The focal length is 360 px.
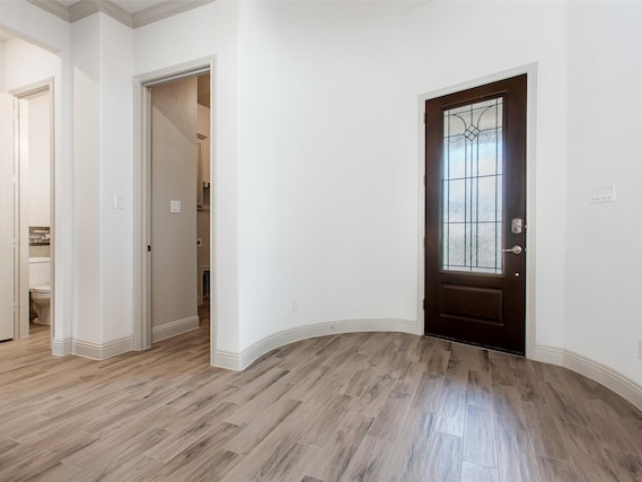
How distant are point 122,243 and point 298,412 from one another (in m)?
2.05

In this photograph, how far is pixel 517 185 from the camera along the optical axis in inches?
115

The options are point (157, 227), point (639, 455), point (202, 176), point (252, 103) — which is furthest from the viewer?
point (202, 176)

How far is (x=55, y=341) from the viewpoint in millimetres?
2948

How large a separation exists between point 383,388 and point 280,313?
3.92 feet

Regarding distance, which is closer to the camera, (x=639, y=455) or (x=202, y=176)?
(x=639, y=455)

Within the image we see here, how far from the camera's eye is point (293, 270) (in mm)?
3313

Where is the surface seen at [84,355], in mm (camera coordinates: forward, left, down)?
(2892, 1934, 929)

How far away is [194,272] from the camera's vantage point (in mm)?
3712

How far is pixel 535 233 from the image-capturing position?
9.29 feet

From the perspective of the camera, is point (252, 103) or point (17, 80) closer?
point (252, 103)

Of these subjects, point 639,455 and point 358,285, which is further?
point 358,285

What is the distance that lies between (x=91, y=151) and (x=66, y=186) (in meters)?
0.41

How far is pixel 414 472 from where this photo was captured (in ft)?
4.95

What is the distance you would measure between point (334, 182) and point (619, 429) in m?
2.66

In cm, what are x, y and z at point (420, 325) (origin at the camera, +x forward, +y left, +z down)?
(350, -96, 82)

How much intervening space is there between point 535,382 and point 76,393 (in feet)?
9.74

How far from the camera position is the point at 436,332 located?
11.2 feet

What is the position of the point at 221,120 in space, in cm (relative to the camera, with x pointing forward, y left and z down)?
(266, 74, -90)

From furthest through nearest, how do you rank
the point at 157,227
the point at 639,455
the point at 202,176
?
the point at 202,176, the point at 157,227, the point at 639,455

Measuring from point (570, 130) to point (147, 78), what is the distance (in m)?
3.34

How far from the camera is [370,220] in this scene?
11.8 ft

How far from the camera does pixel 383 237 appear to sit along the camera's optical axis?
359 centimetres
